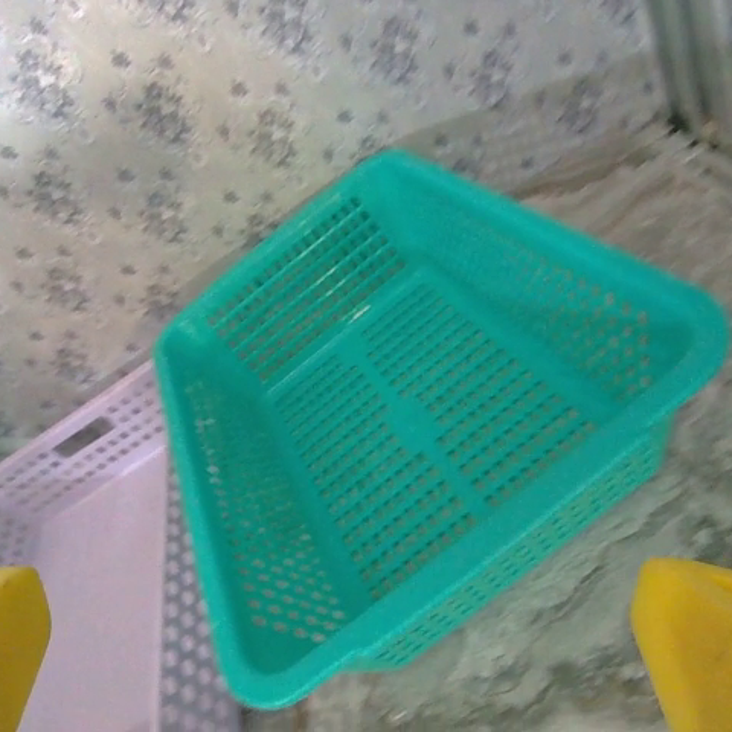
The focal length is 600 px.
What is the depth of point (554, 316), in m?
0.360
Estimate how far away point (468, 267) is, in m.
0.439
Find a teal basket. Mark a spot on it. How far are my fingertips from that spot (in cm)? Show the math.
Where the fingertips would meet: at (341, 592), depth ≈ 9.3 cm
Teal basket: at (432, 377), depth ≈ 44.4 cm
Ahead = object depth - fingertip depth = 44.4 - 9.3 = 35.1 cm
Right of the fingertips ≈ 7.2 cm
Down from the fingertips ≈ -2.7 cm
Straight-line distance = √(ahead² + right² + down²) = √(35.1² + 7.2² + (-2.7)²) = 35.9 cm
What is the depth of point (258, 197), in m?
0.513
